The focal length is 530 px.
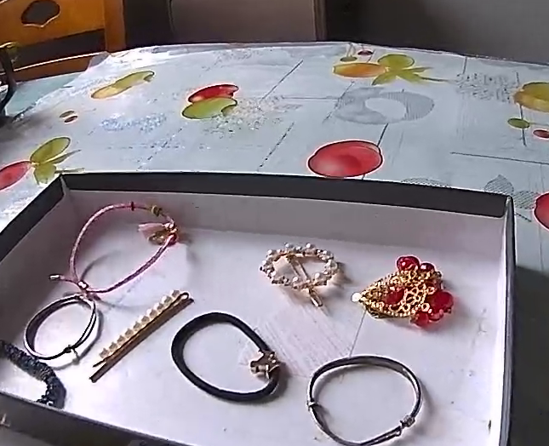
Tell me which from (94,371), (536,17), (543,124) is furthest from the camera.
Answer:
(536,17)

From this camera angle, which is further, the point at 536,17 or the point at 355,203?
the point at 536,17

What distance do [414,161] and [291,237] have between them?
0.126 meters

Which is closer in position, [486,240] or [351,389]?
[351,389]

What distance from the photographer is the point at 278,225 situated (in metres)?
0.308

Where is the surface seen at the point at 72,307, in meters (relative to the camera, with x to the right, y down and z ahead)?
(-0.120, 0.045, 0.290)

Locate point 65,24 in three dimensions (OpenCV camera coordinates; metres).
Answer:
(-0.381, -0.361, 0.840)

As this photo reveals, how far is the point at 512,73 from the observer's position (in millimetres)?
513

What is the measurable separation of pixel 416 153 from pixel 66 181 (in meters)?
0.255

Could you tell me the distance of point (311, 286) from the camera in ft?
0.865

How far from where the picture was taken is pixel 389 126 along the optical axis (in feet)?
1.396

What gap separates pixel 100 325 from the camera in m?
0.273

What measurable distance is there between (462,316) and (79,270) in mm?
230

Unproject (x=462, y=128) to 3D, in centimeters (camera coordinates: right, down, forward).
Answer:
(15.2, -8.1, 41.0)

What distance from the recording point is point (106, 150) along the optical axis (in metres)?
0.472

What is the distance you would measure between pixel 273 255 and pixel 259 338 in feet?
0.177

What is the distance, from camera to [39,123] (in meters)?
0.582

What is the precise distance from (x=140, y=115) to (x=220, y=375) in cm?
36.9

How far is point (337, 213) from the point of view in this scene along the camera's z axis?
289 millimetres

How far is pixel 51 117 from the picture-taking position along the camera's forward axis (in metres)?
0.588

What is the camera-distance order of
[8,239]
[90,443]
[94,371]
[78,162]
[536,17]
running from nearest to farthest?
[90,443] < [94,371] < [8,239] < [78,162] < [536,17]

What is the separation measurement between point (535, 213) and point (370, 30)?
1.232m

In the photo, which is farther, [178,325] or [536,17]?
[536,17]
